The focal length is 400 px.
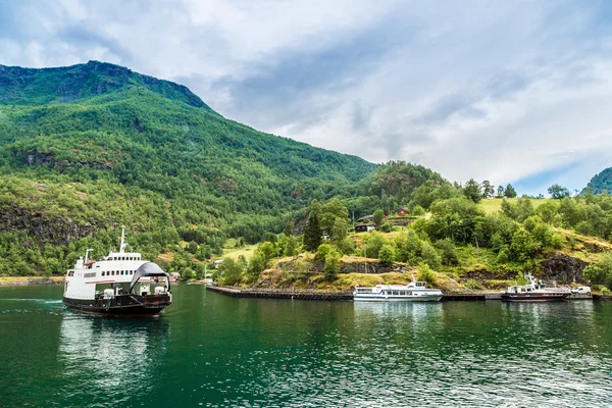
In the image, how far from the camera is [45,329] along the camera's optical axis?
7162 cm

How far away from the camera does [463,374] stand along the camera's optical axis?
43844 millimetres

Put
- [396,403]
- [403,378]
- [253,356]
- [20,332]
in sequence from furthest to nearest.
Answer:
[20,332] > [253,356] > [403,378] > [396,403]

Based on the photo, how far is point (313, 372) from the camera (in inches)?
1780

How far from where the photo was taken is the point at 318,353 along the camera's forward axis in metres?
53.7

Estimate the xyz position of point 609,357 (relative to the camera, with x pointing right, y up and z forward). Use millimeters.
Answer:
(37683, -19063, 50125)

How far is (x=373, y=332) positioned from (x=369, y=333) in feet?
4.52

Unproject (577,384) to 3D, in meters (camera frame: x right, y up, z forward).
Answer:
(27.36, -18.12, 40.62)

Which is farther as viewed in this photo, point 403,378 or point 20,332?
point 20,332

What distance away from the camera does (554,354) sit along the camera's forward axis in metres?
52.0

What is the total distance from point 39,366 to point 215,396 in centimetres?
2458

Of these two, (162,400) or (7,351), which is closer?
(162,400)

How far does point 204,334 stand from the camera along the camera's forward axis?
6912 cm

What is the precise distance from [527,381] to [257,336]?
3983 cm

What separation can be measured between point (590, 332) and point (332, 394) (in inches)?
2058

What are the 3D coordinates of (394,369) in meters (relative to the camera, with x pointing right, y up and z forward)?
(10.03, -18.85, 45.91)

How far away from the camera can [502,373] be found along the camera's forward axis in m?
44.2

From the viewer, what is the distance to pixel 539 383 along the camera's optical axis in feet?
135

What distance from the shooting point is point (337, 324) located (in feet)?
252

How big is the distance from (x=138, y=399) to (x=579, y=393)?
135 feet

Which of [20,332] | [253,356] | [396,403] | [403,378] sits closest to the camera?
[396,403]

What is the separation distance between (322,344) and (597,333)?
45.0 m

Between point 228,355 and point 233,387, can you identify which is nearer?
point 233,387
